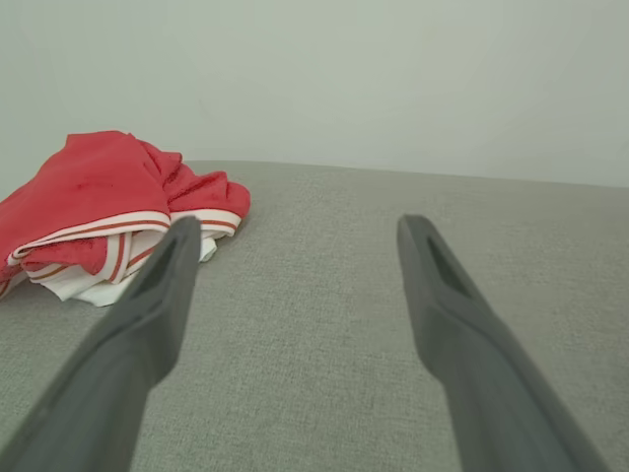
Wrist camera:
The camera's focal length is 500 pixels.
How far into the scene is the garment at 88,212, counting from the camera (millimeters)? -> 342
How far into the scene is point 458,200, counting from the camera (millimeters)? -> 461
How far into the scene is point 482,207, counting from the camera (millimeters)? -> 448
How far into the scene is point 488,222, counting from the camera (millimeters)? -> 417
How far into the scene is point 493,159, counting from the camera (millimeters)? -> 684
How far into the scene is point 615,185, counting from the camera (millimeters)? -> 670
